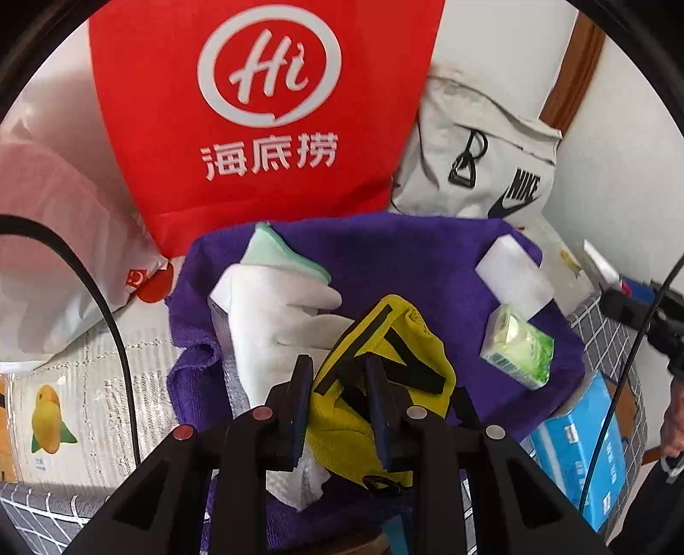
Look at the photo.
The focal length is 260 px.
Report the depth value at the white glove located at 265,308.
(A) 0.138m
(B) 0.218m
A

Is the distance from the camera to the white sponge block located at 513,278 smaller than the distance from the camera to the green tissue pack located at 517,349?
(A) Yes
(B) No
B

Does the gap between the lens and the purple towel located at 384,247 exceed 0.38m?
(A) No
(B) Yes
A

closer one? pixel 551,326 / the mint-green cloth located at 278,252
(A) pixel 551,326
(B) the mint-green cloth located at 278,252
B

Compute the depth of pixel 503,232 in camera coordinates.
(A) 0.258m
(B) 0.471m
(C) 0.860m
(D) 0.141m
A

